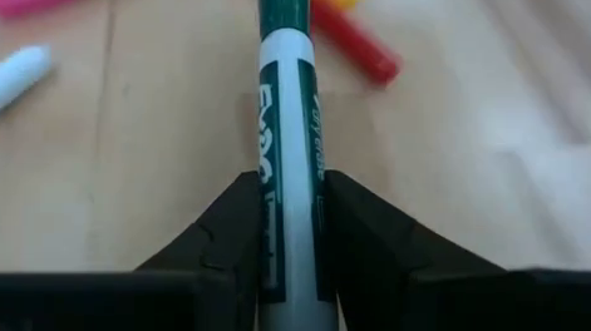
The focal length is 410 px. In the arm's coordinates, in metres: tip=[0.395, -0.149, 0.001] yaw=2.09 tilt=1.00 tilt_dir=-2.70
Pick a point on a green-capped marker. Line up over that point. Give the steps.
Green-capped marker: at (290, 131)
Where the gripper would land: (294, 192)
Error right in the image ≈ -0.003 m
Error up in the image ≈ 0.009 m
Image right, in the arm's axes = (cos(yaw), sin(yaw)) = (cos(2.09), sin(2.09)) = (-0.496, 0.868)
Image up, in the arm's axes = (-sin(yaw), cos(yaw)) = (-0.868, -0.496)
Move = error right × image right + error up × image up = -0.003 × (-0.496, 0.868) + 0.009 × (-0.868, -0.496) = (-0.006, -0.007) m
Target = tip + move = (0.395, -0.149) + (-0.006, -0.007) = (0.389, -0.156) m
Length of the move = √((-0.006)² + (-0.007)²) = 0.009 m
Lined up to begin with (within 0.02 m)? 0.009 < 0.02, so yes
